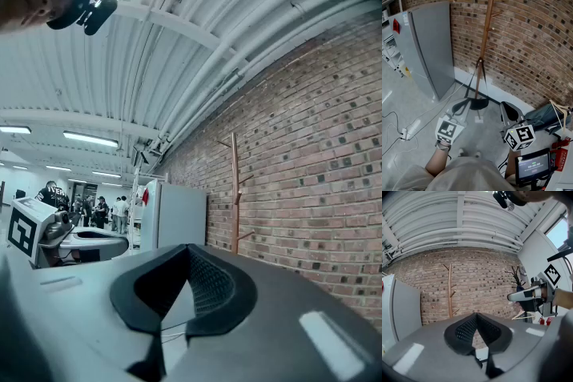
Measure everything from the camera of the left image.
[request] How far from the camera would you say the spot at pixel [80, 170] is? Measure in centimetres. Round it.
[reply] Approx. 365 centimetres
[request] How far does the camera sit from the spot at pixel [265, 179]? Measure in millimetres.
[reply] Approx. 759 millimetres
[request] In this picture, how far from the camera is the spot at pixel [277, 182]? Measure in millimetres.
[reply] Approx. 682 millimetres
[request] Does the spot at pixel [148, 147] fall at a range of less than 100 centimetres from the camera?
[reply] No
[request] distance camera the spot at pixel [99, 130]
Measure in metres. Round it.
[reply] Approx. 2.20 metres
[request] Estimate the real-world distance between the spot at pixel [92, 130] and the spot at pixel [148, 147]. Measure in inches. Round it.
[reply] Approx. 57 inches
